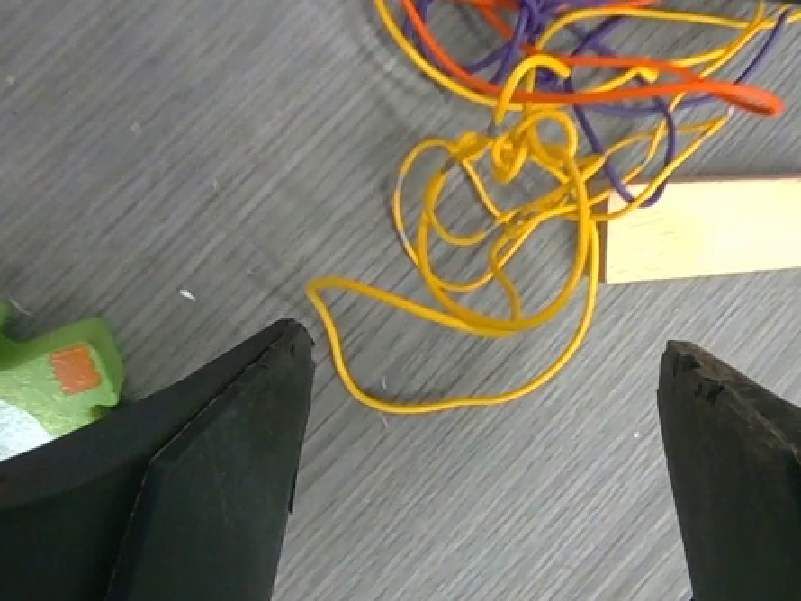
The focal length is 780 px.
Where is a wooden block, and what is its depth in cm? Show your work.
Position in the image: (729, 224)
Edges: (722, 179), (729, 272)
Size in the image = sqrt((729 - 722)**2 + (272 - 179)**2) = 93 px
Physical size ~ 2.4 cm
Depth = focal length * physical size / size in the image = 780 * 2.4 / 93 = 20.1 cm
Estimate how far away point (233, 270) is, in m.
0.17
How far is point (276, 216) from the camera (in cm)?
17.3
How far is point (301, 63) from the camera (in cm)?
16.9
